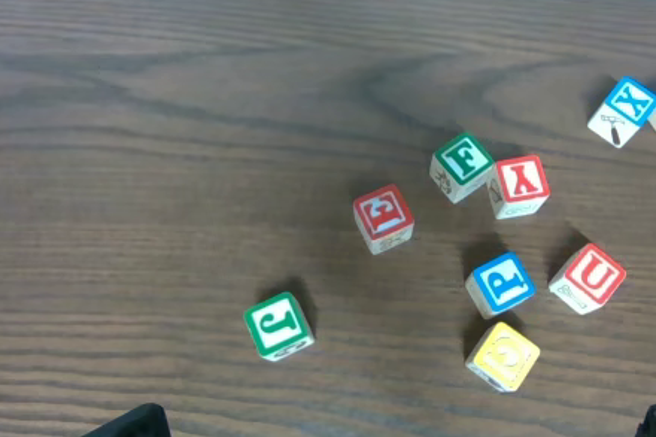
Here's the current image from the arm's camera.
How far is it, along the gripper's heading, from the fingertips to the yellow cube located at column 501, row 360? In m, please. Roughly 0.158 m
Looking at the image, how far left or right of the fingertips is the yellow cube located at column 501, row 360? In m, please. 0.060 m right
Suppose you drive the end effector forward by 0.4 m. Would you still come up short of the green-edged cube located at column 282, row 334? No
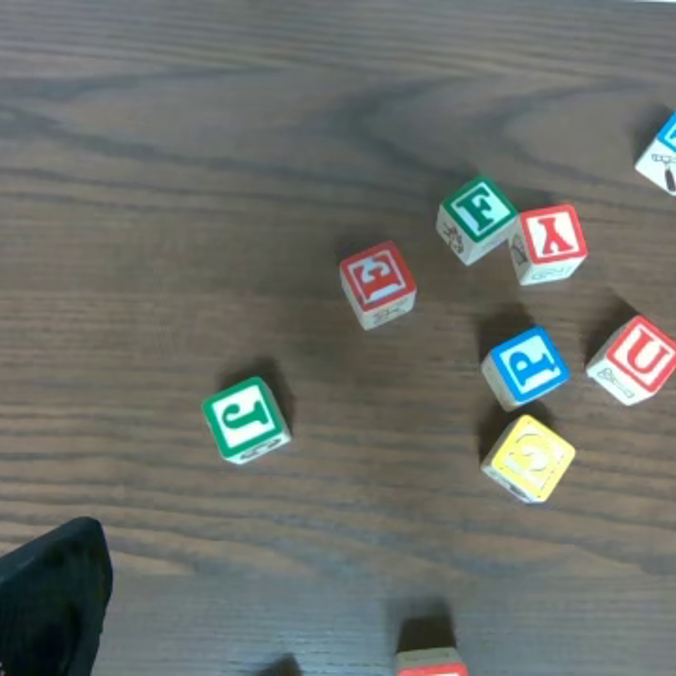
How far is it, along the gripper's heading, from the fingertips to the green-edged cube located at column 241, row 412? In m, please. Roughly 0.169 m
Looking at the image, how far left or right of the fingertips is the green-edged cube located at column 241, row 412? In m, please. 0.073 m left
